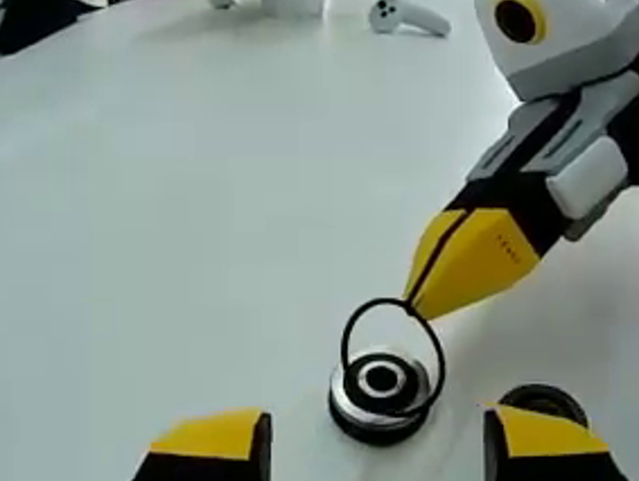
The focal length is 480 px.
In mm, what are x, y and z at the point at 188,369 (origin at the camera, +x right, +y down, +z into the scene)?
(-66, 63, 224)

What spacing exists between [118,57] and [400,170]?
53.3cm

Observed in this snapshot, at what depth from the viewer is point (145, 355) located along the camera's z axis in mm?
231

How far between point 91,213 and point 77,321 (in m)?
0.110

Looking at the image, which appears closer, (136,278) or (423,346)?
(423,346)

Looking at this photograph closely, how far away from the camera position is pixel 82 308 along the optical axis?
0.842 feet

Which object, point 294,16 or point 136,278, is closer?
point 136,278

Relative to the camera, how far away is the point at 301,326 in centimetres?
24.5

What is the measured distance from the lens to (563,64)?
183 mm

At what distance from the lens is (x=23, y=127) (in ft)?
1.556

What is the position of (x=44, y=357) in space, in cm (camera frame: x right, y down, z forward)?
(-15.4, 6.6, 22.8)

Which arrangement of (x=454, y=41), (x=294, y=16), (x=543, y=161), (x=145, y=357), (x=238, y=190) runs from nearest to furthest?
(x=543, y=161) < (x=145, y=357) < (x=238, y=190) < (x=454, y=41) < (x=294, y=16)

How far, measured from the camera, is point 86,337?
0.786 ft

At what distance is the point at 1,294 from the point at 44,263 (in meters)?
0.039

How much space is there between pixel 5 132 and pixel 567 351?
58.8 centimetres

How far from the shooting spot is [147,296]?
0.866 ft

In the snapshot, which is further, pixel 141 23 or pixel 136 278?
pixel 141 23

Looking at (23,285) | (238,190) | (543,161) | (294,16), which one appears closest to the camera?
(543,161)

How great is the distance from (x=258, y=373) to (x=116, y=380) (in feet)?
0.241

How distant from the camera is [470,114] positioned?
17.59 inches

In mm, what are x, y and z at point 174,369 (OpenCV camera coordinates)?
(-73, 64, 224)

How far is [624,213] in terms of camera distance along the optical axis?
0.308 m

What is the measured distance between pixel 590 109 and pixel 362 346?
0.152m
